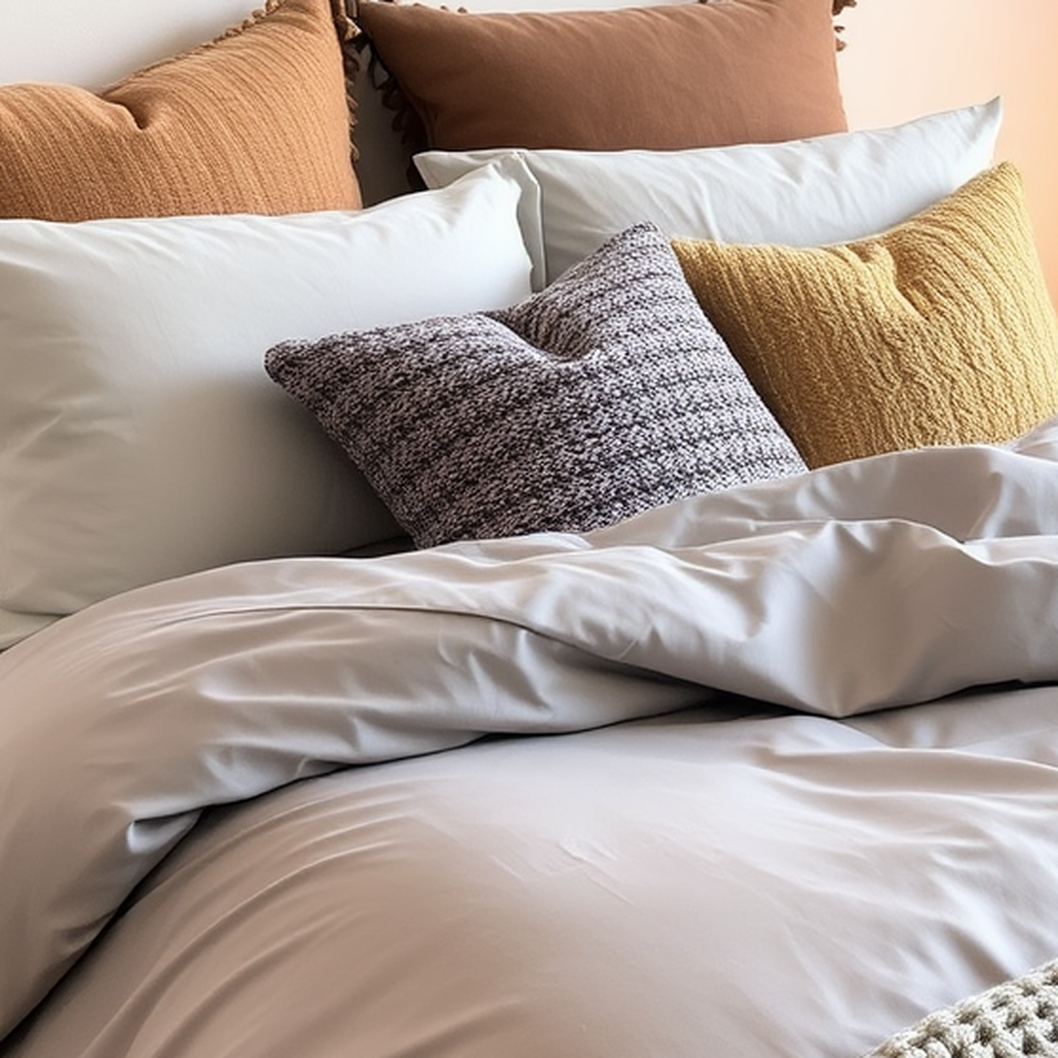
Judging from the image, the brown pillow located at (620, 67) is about 51 centimetres long.
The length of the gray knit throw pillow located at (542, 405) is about 43 centimetres.
